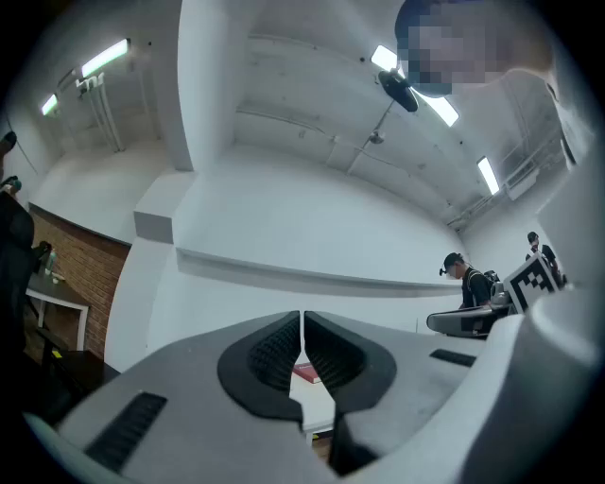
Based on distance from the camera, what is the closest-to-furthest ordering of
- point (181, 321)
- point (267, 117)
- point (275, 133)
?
point (181, 321) → point (267, 117) → point (275, 133)

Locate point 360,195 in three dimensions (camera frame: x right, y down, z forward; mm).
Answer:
(848, -677, 1914)

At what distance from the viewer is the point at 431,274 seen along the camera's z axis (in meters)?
1.65

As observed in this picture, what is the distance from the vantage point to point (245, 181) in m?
1.39

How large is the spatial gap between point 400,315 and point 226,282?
1859 millimetres

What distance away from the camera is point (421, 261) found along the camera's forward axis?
5.540 feet

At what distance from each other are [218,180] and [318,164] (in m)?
1.39

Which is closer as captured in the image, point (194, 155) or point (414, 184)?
point (194, 155)

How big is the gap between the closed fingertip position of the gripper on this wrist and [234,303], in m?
1.11

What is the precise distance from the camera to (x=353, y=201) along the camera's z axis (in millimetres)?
1772

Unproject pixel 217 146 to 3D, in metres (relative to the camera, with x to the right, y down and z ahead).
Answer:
(-0.961, -1.109, 1.324)

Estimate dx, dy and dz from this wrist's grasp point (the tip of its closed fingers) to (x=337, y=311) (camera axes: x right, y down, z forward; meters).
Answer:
(0.313, 0.575, 1.091)

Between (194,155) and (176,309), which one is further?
(194,155)

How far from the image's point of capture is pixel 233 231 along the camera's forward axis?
1.10 meters

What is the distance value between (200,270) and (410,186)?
3.28m

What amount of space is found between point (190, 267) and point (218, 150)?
136.0 cm

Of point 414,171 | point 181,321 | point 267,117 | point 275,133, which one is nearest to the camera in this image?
point 181,321

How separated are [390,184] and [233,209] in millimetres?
2503

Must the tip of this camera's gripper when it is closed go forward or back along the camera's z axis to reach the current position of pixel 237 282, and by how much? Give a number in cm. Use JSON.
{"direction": "forward", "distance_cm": 96.5}

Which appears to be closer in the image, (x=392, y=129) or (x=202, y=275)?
(x=202, y=275)

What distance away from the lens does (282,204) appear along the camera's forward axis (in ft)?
4.54

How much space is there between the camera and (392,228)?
1797mm

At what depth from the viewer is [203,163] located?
116.2cm

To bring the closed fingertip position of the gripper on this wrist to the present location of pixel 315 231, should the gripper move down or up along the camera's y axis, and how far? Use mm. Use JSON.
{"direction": "up", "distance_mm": 159}

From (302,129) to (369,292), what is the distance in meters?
2.13

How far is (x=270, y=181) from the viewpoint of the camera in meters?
1.50

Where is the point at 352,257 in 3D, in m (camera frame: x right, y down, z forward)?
(0.489, 0.149, 1.335)
